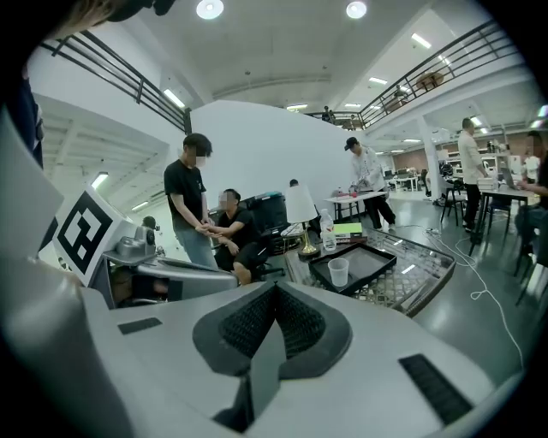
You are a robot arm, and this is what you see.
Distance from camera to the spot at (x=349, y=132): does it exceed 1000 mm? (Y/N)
Y
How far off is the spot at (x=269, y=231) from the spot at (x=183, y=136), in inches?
114.5 in
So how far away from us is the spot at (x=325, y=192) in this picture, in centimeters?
279.6 cm
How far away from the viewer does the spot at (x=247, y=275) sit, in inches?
44.1 in
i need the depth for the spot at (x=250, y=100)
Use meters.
3.658 m
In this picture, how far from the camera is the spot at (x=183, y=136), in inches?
88.4 in
